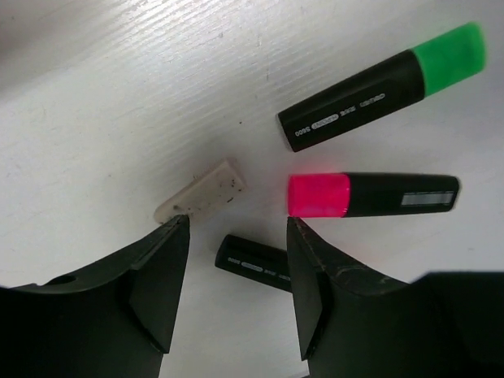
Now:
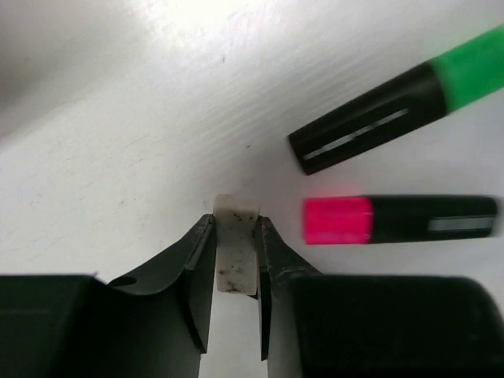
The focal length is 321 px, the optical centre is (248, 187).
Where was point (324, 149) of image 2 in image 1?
[311, 127]
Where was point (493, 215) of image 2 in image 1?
[455, 192]
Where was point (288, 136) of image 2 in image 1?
[279, 114]
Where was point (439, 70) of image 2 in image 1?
[417, 59]
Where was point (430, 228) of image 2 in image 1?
[400, 202]
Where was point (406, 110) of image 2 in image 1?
[387, 93]
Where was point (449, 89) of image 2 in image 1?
[425, 77]
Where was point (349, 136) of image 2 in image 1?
[335, 116]
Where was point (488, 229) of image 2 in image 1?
[449, 204]
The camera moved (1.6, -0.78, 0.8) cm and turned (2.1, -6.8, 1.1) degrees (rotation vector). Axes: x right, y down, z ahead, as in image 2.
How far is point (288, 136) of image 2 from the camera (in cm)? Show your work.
Same point in image 1: (279, 114)
Lens distortion: small
Corrected for the turn = (279, 114) rotated by (-2.1, 6.8, -1.1) degrees = (316, 124)
Parallax in x = 316 − 288 = 28 px
Pixels from centre = 316 − 248 = 68 px
Depth = (focal length × move right − pixels from centre × move ahead) / parallax = (321 × 1.6 − 68 × 0.8) / 28 = (513.6 − 54.4) / 28 = 459.2 / 28 = 16.4 cm
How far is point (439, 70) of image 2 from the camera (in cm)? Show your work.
Same point in image 1: (417, 59)
Lens distortion: small
Corrected for the turn = (417, 59) rotated by (-2.1, 6.8, -1.1) degrees = (464, 60)
Parallax in x = 464 − 439 = 25 px
Pixels from centre = 464 − 248 = 216 px
Depth = (focal length × move right − pixels from centre × move ahead) / parallax = (321 × 1.6 − 216 × 0.8) / 25 = (513.6 − 172.8) / 25 = 340.8 / 25 = 13.6 cm
